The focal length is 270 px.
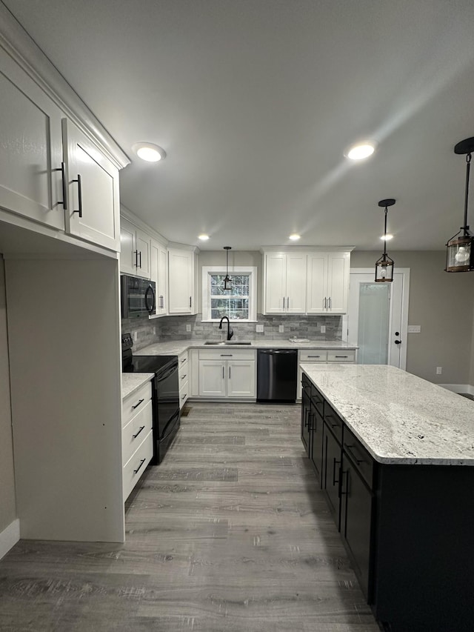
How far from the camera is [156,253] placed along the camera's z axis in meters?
3.55

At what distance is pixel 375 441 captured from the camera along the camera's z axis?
1.24 metres

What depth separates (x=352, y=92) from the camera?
1.14 metres

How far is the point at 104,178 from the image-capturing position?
1.52 meters

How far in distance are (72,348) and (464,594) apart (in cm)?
231

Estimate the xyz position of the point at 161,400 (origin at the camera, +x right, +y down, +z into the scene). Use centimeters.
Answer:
(-73, 82, 258)

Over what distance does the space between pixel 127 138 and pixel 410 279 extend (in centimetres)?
483

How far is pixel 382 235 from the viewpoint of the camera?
12.0ft

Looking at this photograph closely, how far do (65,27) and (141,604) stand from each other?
2.51 meters

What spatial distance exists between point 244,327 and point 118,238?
129 inches

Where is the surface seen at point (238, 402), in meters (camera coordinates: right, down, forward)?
(0.02, 1.37, 4.23)

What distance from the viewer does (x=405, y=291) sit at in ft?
15.3

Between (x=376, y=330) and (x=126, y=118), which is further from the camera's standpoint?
(x=376, y=330)

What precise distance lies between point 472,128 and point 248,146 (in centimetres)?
117

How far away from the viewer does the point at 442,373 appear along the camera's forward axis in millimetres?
4719

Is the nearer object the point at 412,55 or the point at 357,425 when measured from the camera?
the point at 412,55

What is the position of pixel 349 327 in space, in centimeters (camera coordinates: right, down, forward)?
(197, 19, 467)

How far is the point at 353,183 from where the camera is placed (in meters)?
2.02

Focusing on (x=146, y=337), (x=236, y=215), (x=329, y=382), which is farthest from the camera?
(x=146, y=337)

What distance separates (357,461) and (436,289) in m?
4.50

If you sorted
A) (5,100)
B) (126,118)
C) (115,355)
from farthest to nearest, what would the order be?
(115,355) → (126,118) → (5,100)

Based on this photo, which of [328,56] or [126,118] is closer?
[328,56]

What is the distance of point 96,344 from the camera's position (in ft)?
5.49
